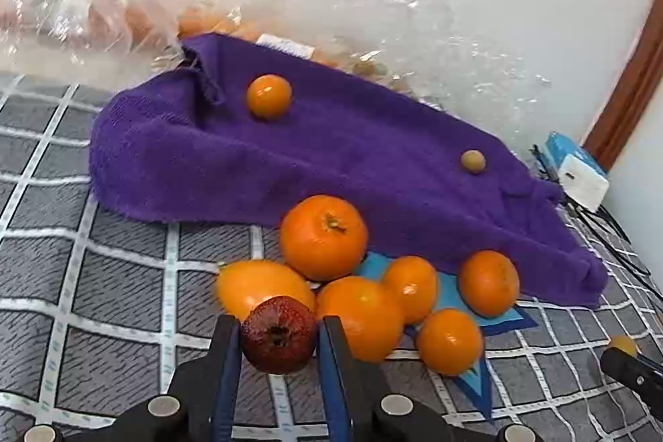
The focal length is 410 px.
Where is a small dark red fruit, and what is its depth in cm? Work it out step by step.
Location: (279, 336)
Endpoints: (279, 296), (279, 374)
Span in pixels = 374 - 296 = 78 px
True span ≈ 2.2 cm
Depth = focal length · true span / span in pixels = 410 · 2.2 / 78 = 11.6 cm
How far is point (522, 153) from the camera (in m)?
0.509
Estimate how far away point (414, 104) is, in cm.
38.7
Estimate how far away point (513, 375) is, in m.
0.192
